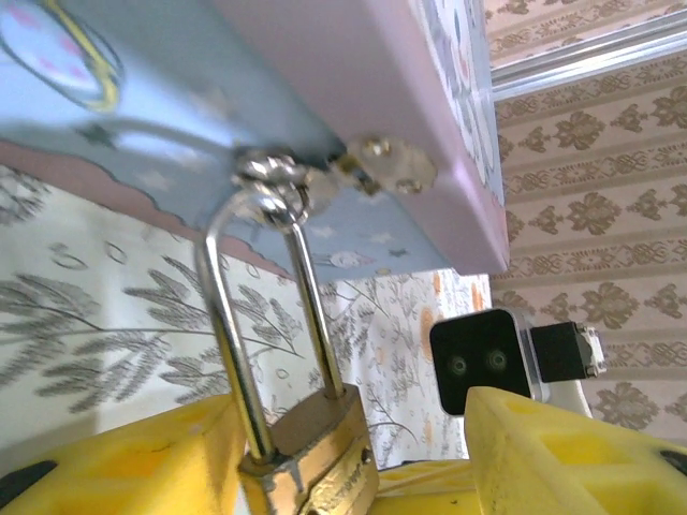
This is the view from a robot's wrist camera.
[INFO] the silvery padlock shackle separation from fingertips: 5.0 cm.
